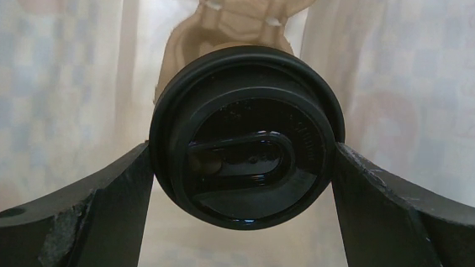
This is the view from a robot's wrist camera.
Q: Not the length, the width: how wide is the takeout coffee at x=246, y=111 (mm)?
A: 77 mm
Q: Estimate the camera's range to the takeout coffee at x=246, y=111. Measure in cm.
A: 12.3 cm
